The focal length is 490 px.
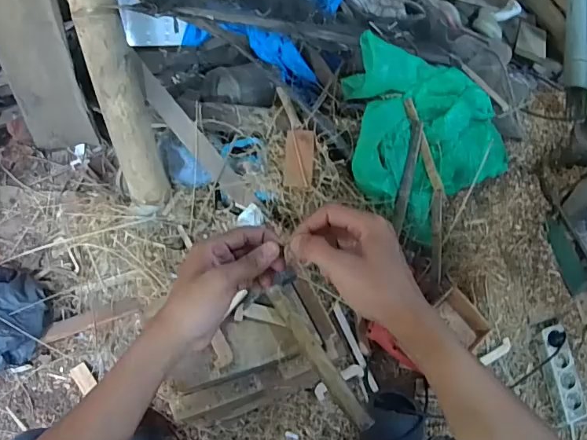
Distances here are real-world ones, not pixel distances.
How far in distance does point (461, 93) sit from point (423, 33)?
13.75 inches

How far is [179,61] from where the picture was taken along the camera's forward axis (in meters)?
1.114

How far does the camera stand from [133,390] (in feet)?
1.132

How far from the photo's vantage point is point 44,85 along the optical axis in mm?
952

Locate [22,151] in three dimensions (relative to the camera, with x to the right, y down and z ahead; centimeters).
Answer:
(-67.5, -15.7, 106.6)

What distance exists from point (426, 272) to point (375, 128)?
0.290 metres

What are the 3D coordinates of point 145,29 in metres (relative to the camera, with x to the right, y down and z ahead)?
(-0.365, -0.468, 1.093)

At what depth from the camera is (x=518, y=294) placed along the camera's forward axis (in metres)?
0.883

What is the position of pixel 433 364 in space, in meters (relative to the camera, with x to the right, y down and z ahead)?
(0.104, 0.108, 0.339)

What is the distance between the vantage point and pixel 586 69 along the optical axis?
39.92 inches

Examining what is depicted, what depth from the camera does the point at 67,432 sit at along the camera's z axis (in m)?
0.312

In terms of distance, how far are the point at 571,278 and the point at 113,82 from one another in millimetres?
959

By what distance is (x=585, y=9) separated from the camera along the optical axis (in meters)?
1.010

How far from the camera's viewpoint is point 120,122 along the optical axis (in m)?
0.824

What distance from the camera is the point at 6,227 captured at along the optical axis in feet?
3.135
